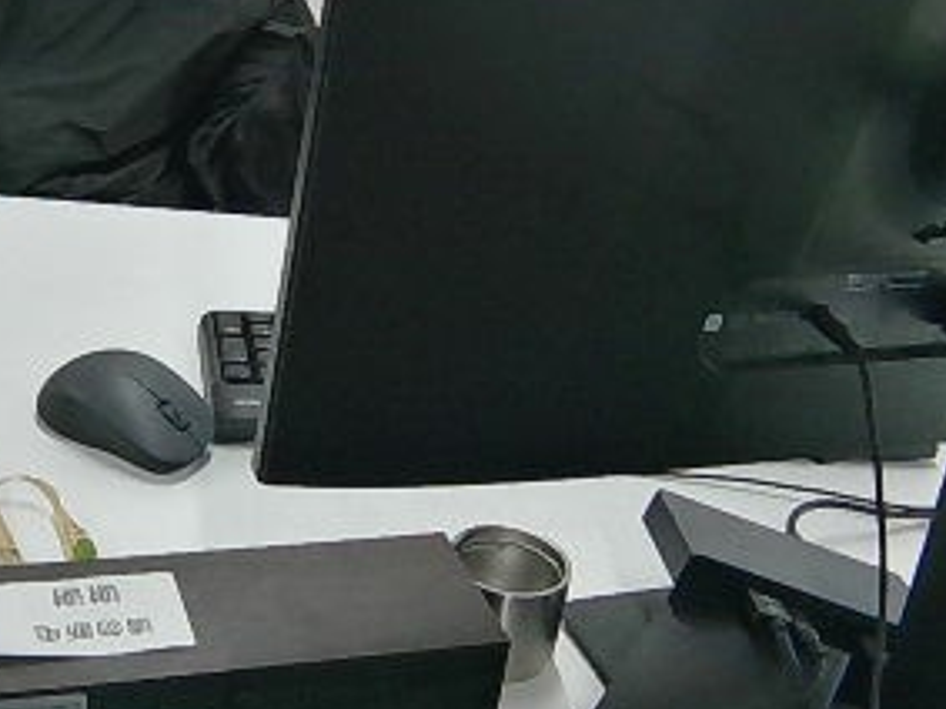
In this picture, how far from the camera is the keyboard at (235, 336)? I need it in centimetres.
~95.0 cm
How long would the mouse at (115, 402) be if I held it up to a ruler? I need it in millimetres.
~95 mm
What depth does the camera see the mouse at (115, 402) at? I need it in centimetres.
~85.0 cm
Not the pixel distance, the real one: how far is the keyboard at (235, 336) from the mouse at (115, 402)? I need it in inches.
~4.8 in
